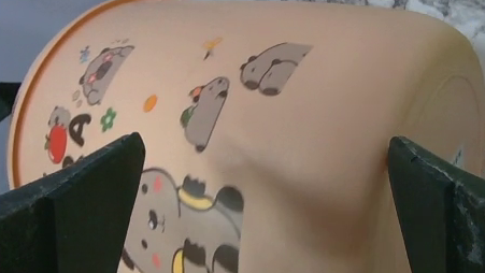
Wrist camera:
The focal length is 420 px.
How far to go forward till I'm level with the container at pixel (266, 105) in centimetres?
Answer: 2.3
